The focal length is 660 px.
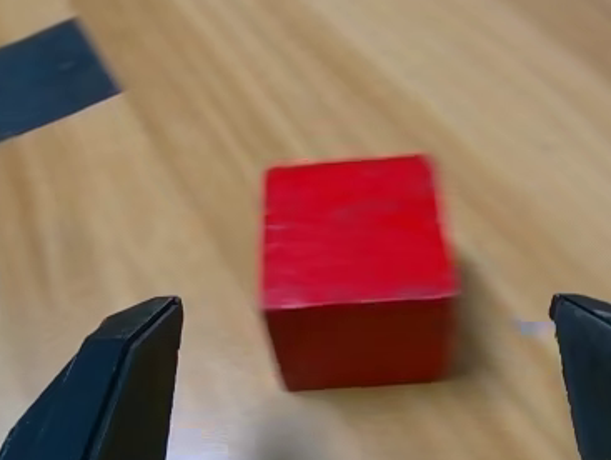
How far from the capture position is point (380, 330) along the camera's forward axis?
0.131m

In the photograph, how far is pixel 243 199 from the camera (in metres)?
0.190

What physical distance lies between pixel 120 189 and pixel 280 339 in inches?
3.46

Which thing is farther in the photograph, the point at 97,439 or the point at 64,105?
the point at 64,105

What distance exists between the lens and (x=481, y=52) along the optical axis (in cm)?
22.3

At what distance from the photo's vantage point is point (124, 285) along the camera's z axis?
174mm

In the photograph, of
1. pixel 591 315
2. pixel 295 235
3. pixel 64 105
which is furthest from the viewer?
pixel 64 105

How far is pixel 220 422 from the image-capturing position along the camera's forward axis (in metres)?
0.147

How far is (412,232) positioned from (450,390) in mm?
41

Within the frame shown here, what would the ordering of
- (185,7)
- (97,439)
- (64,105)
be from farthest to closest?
(185,7) → (64,105) → (97,439)

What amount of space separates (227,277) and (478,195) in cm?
7.3

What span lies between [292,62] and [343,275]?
120 mm

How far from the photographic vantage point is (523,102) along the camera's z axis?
0.206 m

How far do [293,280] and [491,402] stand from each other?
0.184ft

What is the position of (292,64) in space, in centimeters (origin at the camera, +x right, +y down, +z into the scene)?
(-0.4, -5.5, 22.6)

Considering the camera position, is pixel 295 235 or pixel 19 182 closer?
pixel 295 235

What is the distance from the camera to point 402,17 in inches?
9.39

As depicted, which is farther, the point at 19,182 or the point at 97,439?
the point at 19,182

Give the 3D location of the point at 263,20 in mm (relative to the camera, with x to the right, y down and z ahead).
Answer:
(-15, -74, 244)

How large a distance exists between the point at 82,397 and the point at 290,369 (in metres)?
0.063

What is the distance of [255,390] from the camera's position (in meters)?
0.152

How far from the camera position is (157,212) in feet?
0.622

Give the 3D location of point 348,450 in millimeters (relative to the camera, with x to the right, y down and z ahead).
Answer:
(10, 49, 141)
